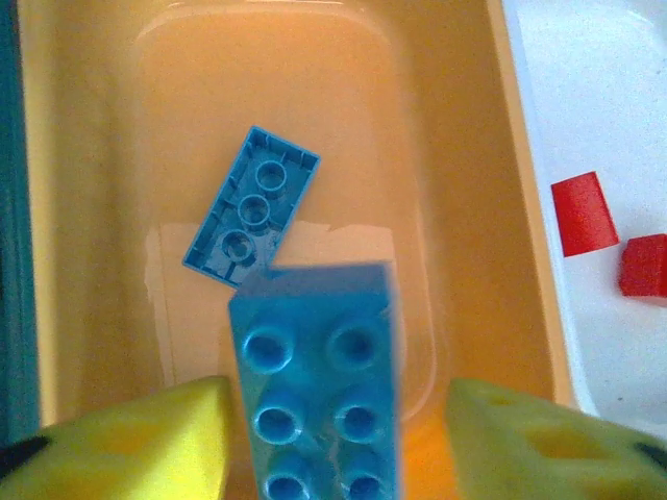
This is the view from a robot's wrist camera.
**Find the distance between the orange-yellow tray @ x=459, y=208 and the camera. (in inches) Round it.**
~7 in

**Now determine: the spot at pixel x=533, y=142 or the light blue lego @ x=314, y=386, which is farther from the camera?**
the spot at pixel x=533, y=142

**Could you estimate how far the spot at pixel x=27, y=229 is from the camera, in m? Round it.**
~0.11 m

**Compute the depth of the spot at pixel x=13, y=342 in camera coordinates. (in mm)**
~107 mm

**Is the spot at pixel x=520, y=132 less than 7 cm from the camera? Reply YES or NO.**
NO

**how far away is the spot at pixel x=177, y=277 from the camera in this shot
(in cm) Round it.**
~18 cm

